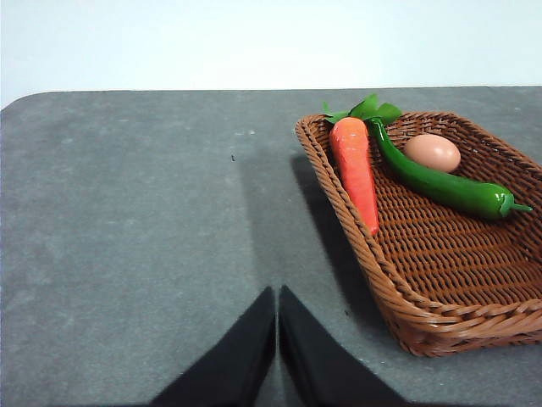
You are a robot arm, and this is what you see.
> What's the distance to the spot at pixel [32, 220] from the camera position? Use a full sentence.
In this image, the depth of the spot at pixel [32, 220] is roughly 36.0 centimetres.
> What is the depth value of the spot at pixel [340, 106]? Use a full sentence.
The spot at pixel [340, 106] sits 65.5 centimetres from the camera.
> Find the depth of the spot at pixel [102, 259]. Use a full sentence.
From the lens, the spot at pixel [102, 259] is about 31.8 centimetres away.
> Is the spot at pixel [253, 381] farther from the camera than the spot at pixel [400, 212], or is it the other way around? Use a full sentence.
Of the spot at pixel [253, 381] and the spot at pixel [400, 212], the one with the larger depth is the spot at pixel [400, 212].
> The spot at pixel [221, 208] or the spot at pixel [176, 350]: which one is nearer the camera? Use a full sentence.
Between the spot at pixel [221, 208] and the spot at pixel [176, 350], the lens is nearest to the spot at pixel [176, 350].
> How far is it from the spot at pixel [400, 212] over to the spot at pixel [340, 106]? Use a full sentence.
From the spot at pixel [400, 212] to the spot at pixel [340, 106] it is 34.2 centimetres.
